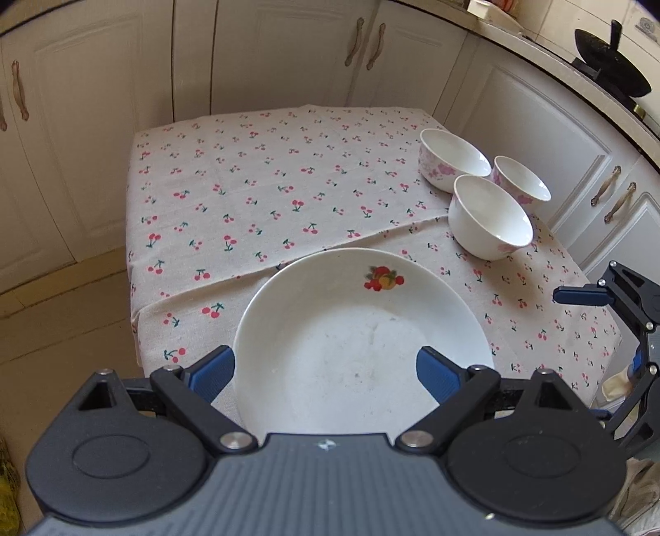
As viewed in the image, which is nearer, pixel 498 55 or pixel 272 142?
pixel 272 142

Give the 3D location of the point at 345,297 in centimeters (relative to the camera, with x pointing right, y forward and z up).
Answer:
(1.4, 23.3, -1.5)

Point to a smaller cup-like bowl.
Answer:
(522, 184)

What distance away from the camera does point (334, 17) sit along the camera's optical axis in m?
0.523

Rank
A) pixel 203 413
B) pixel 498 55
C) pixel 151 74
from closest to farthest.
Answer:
pixel 203 413
pixel 151 74
pixel 498 55

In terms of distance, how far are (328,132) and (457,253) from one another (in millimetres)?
258

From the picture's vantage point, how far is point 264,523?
0.035 meters

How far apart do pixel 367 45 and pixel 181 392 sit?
2.760 feet

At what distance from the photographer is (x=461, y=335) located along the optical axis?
0.701 ft

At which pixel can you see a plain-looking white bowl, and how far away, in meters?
(491, 217), 0.348 meters

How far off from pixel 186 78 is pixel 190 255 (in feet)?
1.632

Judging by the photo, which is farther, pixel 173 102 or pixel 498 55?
pixel 498 55

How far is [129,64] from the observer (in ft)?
1.305

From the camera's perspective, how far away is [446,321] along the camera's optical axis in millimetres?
222

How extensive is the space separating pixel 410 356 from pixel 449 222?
7.19 inches

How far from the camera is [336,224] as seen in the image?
0.313m

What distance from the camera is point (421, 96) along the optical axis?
84.9 centimetres

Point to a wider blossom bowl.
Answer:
(454,159)

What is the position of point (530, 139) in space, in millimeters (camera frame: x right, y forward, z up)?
(585, 677, 396)

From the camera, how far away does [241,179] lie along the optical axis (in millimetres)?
324
